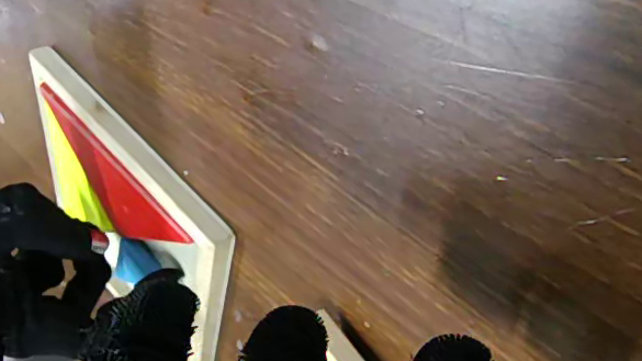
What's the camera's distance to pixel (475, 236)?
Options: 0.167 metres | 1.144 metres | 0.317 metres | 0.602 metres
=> 0.167 metres
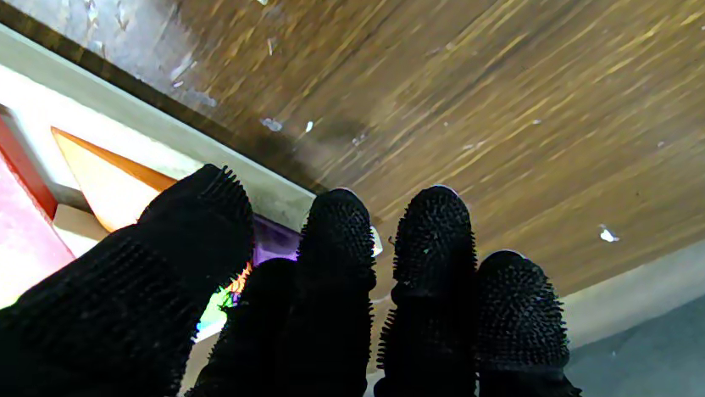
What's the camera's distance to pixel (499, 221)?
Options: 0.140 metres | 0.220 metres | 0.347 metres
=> 0.220 metres
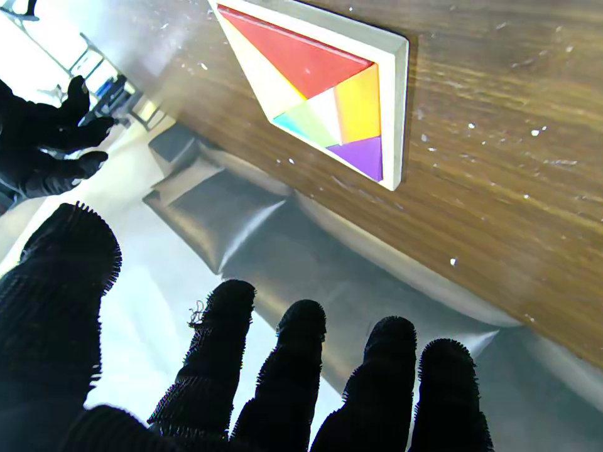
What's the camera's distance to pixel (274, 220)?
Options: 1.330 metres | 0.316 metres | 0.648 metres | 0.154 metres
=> 0.648 metres
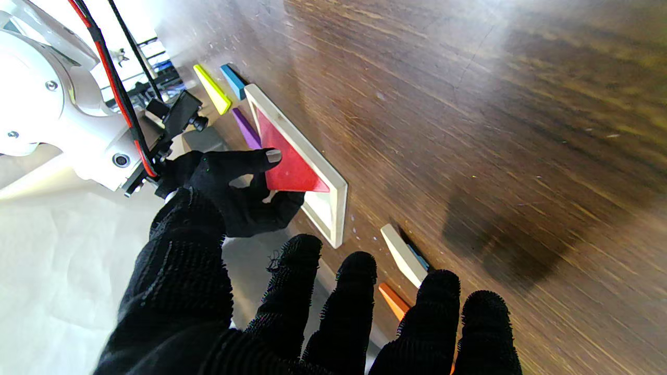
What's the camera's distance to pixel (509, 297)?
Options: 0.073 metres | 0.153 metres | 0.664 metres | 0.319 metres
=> 0.153 metres
